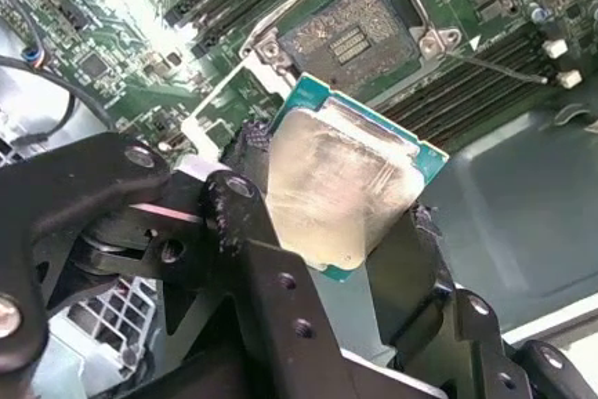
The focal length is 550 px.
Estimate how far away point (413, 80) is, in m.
0.30
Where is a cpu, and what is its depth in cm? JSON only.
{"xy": [339, 180], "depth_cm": 14.4}
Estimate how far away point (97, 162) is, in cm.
9.6
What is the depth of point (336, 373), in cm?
7.4
